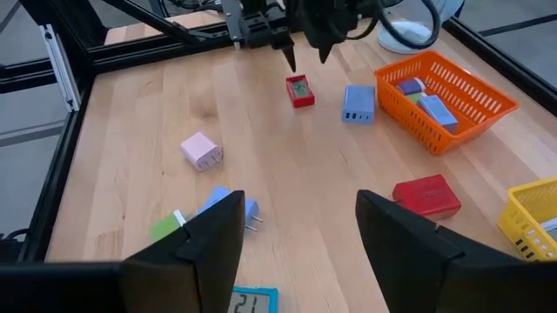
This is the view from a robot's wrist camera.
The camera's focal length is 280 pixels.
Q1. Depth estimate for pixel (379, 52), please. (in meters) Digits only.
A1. 0.540

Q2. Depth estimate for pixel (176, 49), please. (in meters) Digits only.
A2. 0.579

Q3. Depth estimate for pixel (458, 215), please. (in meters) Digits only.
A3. 0.329

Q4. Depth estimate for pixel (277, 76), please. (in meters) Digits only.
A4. 0.519

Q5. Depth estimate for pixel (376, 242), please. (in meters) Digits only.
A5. 0.088

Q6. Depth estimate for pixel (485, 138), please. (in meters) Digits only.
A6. 0.393

